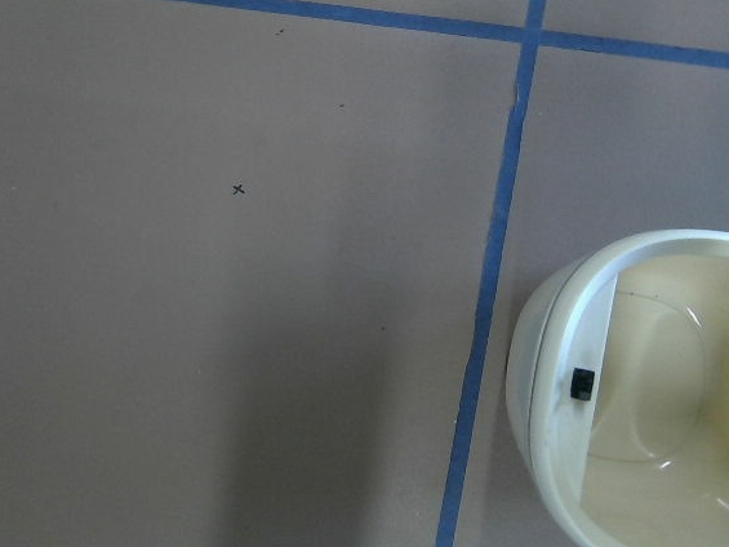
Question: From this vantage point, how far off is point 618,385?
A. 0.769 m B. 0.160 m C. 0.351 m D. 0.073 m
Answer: C.

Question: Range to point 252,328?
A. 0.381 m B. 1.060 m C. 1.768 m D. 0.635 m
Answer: A.

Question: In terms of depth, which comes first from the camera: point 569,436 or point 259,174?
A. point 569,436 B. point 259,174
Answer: A.

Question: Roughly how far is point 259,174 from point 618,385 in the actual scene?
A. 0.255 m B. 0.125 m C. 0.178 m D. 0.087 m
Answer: A.

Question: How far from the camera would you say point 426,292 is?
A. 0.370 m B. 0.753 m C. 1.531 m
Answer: A.

